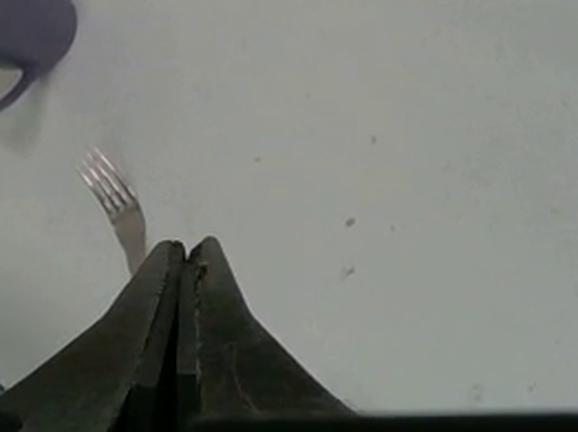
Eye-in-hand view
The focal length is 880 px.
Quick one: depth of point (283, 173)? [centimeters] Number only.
50.5
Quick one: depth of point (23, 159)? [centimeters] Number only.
60.6
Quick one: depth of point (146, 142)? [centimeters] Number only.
55.5
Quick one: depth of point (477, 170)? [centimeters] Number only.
45.1
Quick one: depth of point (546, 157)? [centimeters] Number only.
43.6
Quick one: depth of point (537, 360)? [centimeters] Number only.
42.9
